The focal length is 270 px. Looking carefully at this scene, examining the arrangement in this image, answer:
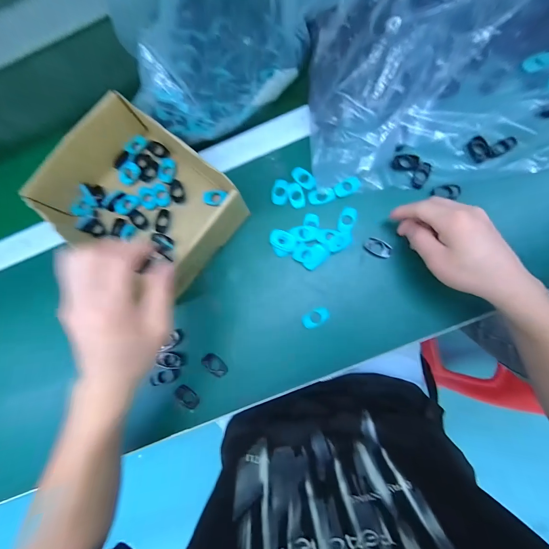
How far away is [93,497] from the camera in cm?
25.3

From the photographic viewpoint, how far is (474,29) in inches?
12.70

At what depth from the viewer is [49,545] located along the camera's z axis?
0.234m

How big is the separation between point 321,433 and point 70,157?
1.538 ft

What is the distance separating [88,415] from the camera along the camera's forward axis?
0.725ft

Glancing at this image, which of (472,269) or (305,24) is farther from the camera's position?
(305,24)

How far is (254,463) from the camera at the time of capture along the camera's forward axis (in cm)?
32.9

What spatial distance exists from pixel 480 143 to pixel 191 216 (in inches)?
14.81

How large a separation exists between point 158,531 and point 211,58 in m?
0.650

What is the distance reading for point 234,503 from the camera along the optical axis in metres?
0.285

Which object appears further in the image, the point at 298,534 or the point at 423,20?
the point at 423,20

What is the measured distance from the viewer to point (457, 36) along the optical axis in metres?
0.325

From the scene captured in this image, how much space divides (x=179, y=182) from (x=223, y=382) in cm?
29.7

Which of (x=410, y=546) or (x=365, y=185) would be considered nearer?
(x=410, y=546)

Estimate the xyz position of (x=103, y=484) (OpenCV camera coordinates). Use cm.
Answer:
(-16.1, 19.7, 25.7)

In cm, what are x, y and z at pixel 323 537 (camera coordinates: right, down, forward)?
(4.1, 22.3, 23.2)

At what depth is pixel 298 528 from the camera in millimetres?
241

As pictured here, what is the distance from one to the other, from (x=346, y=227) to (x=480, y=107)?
22.6 cm

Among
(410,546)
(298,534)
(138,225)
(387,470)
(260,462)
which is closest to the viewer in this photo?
(410,546)

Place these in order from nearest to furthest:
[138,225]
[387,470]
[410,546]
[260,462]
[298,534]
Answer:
[410,546] → [298,534] → [387,470] → [260,462] → [138,225]

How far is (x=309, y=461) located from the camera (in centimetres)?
32.6

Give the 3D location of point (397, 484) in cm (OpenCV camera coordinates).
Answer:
(11.8, 20.1, 26.3)

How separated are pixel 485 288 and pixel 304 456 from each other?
0.273 m
